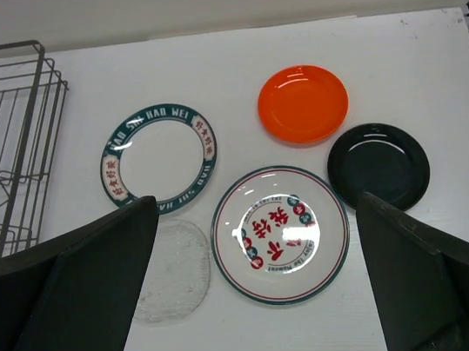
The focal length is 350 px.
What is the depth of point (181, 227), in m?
0.532
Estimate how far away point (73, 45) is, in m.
0.705
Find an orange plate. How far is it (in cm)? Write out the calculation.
Pixel: (304, 100)
Edges: (258, 104), (347, 104)
Size in pixels = 347 - 258 = 89 px
Physical size ≈ 14.8 cm
Distance from the camera = focal length × physical size / size in pixels = 350 × 14.8 / 89 = 58.2 cm
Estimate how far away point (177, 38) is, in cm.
68.3
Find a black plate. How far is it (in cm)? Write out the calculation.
Pixel: (377, 159)
Edges: (328, 164), (429, 168)
Size in pixels = √((429 - 328)² + (168 - 164)²) = 101 px
Physical size ≈ 14.9 cm
Distance from the camera = focal length × physical size / size in pixels = 350 × 14.9 / 101 = 51.6 cm
